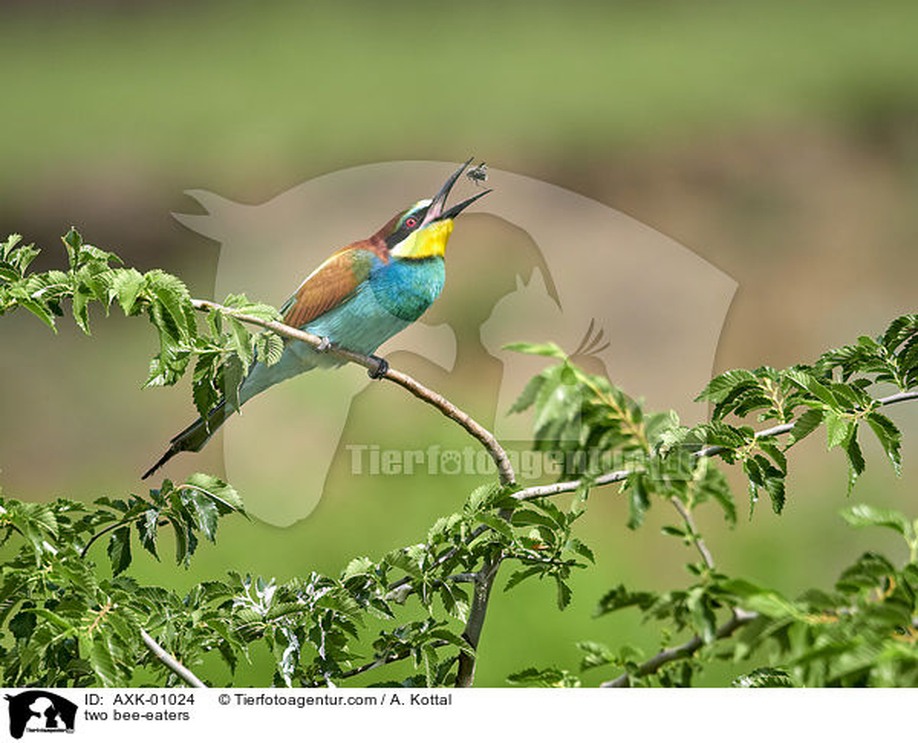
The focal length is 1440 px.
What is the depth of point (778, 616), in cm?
38.7
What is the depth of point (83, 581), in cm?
46.3
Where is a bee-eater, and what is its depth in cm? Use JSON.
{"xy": [352, 303], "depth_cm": 66.6}
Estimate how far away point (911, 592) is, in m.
0.39
